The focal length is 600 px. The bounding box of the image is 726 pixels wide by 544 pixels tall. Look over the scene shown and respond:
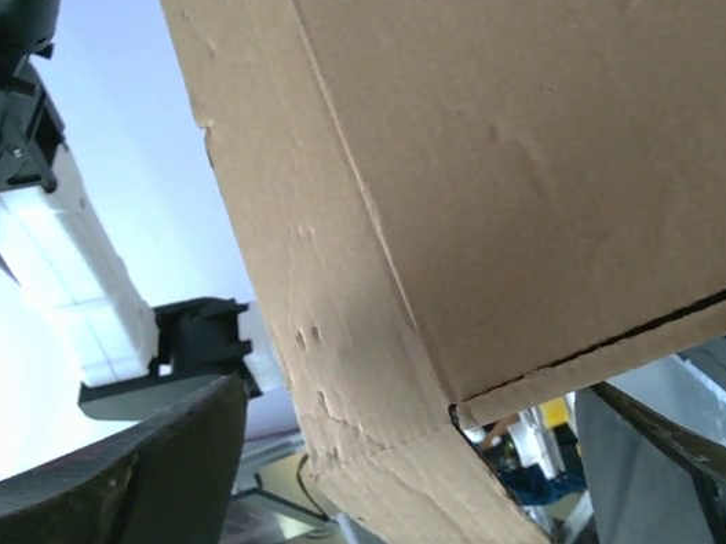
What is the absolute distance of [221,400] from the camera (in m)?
0.118

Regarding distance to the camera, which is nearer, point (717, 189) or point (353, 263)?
point (717, 189)

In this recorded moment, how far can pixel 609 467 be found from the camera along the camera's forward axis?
0.105m

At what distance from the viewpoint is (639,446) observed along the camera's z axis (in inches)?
3.57

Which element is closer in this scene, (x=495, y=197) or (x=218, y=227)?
(x=495, y=197)

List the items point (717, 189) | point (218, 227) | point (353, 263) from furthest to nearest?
point (218, 227) > point (353, 263) > point (717, 189)

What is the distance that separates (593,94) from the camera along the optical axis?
0.103 m

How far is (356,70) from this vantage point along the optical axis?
0.400 feet

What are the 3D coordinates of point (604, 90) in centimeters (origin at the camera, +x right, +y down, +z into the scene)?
(4.3, -3.2, 10.2)

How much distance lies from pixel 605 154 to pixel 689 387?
45.1 cm

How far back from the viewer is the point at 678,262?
94 millimetres

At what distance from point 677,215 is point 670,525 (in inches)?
1.94

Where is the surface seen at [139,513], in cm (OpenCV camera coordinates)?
(-3.1, 3.3, 8.4)

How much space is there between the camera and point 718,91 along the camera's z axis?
3.73 inches

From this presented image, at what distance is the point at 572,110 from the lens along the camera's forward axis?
10.4 cm

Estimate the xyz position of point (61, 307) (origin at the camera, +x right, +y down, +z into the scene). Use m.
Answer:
(-0.206, 0.025, 0.431)

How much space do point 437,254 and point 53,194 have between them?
1.107ft

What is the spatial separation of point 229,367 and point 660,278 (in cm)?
44.2

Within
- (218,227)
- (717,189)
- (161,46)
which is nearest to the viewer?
(717,189)

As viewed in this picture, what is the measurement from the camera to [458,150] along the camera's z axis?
11.2 cm

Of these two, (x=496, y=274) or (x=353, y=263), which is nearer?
(x=496, y=274)

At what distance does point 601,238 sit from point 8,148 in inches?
13.76
